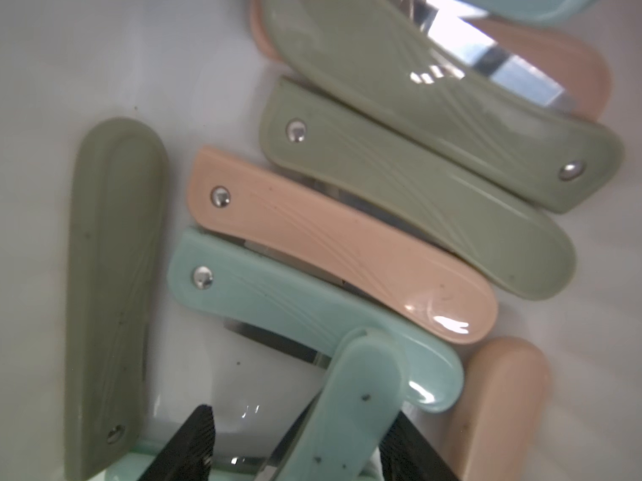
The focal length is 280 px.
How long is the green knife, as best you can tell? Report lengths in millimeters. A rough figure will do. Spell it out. Ninety-eight millimetres.
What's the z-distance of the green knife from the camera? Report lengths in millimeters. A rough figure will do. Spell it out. Seventy-nine millimetres.
